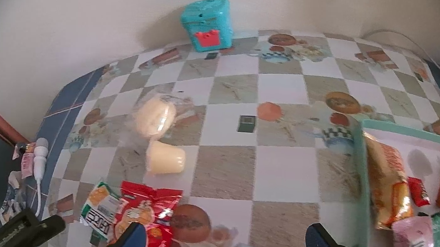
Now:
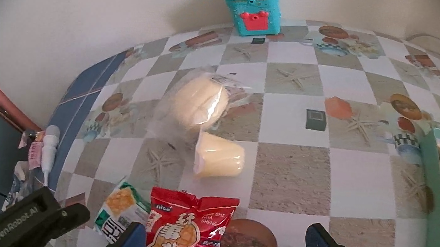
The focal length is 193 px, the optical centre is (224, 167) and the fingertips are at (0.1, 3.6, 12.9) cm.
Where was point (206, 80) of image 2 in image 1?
[157, 100]
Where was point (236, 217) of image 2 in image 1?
[181, 203]
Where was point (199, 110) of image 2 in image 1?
[151, 125]
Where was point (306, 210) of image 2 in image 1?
[233, 196]
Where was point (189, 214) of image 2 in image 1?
[147, 201]
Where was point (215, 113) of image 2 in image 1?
[165, 125]
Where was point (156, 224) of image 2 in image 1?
[124, 208]
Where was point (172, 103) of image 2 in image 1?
[135, 119]
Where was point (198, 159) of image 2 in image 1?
[148, 161]
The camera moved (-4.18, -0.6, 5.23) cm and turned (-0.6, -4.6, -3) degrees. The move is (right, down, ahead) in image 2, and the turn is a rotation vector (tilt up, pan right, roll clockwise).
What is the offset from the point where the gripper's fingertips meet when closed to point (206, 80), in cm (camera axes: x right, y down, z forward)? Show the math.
Match in image 1: (157, 100)
Lens distortion: too large to triangulate
Depth ≈ 16.3 cm
Right of the camera ≈ -1.6 cm
Down from the camera ≈ -8.0 cm
From the fingertips = (right, down, depth) - fingertips = (-1.6, -8.0, 16.3) - (0.1, 3.6, 12.9) = (-1.7, -11.6, 3.4) cm
Between the fingers? no
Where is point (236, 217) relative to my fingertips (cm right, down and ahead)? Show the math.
Match in image 1: (181, 203)
Lens distortion: small
Corrected for the turn = (181, 203) rotated by (0.6, 4.6, 3) degrees = (195, 199)
Shift in x = 195 - 236 = -41 px
Pixels from centre = 195 - 224 = -29 px
Depth = (focal length * move right - pixels from centre * move ahead) / shift = (193 * (-4.18) - (-29) * 5.23) / (-41) = (-806.74 - (-151.67)) / (-41) = -655.07 / (-41) = 16.0 cm
Right of the camera ≈ 1.1 cm
Down from the camera ≈ 4.3 cm
From the fingertips = (right, down, depth) - fingertips = (1.1, 4.3, 16.0) - (0.1, 3.6, 12.9) = (1.0, 0.7, 3.1) cm
Between the fingers? no
